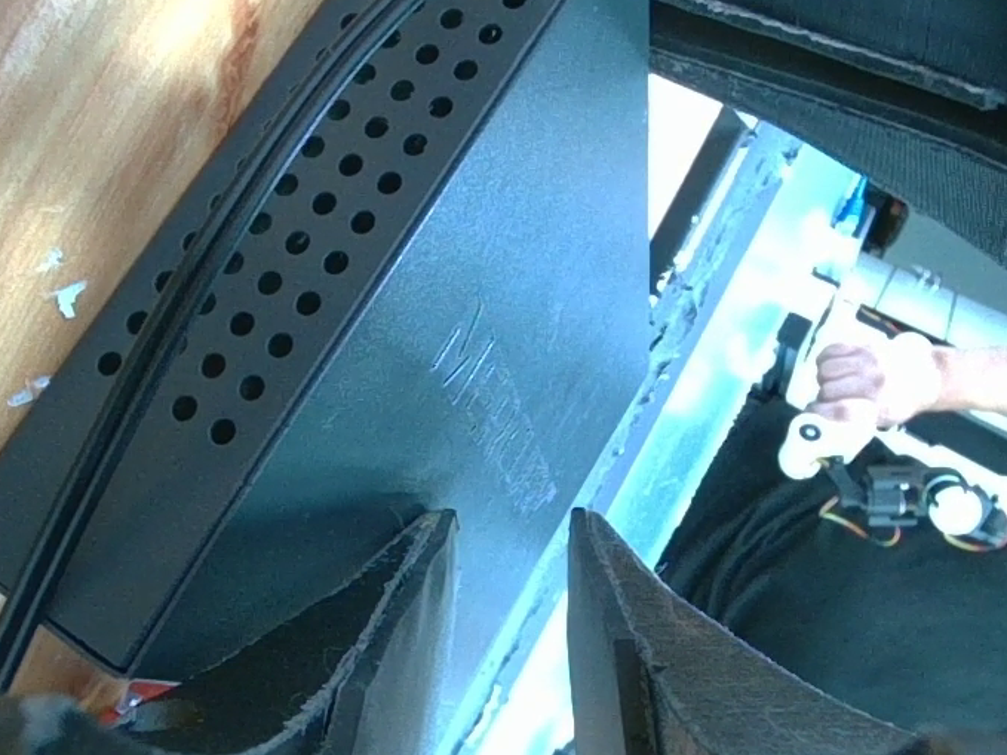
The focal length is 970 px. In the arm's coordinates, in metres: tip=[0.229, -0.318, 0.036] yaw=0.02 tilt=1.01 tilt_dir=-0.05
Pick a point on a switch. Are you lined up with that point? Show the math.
Switch: at (430, 270)
Where the gripper would land if lowered straight down: (449, 510)
Gap right in the picture ~ -0.002 m
Gap up in the picture ~ 0.054 m
Picture right, in the arm's axes = (cos(yaw), sin(yaw)) = (cos(0.02), sin(0.02)) = (1.000, 0.020)
Picture up, in the arm's axes = (-sin(yaw), cos(yaw)) = (-0.020, 1.000)
Move = gap right * picture right + gap up * picture up = -0.002 * (1.000, 0.020) + 0.054 * (-0.020, 1.000) = (-0.003, 0.054) m
Goal = tip + move = (0.229, -0.318) + (-0.003, 0.054) = (0.226, -0.264) m
Length of the move = sqrt((-0.003)**2 + 0.054**2) = 0.054 m
Lined up (within 0.02 m)? 0.054 >= 0.02, so no
